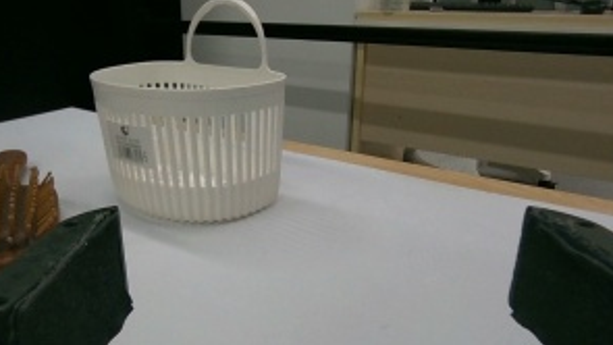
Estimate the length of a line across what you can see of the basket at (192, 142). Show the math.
Physical size ≈ 13.8 cm
Edge pixels: (104, 138), (283, 94)
Size in the image = √((283 − 104)² + (138 − 94)²) = 184 px
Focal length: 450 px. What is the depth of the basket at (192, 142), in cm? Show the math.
Distance = focal length × physical size ÷ size in the image = 450 × 13.8 ÷ 184 = 33.8 cm
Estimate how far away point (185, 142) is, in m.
0.310
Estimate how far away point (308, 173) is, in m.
0.437
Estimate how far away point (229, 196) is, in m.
0.331
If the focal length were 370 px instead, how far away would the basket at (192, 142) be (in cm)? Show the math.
Distance = focal length × physical size ÷ size in the image = 370 × 13.8 ÷ 184 = 27.8 cm
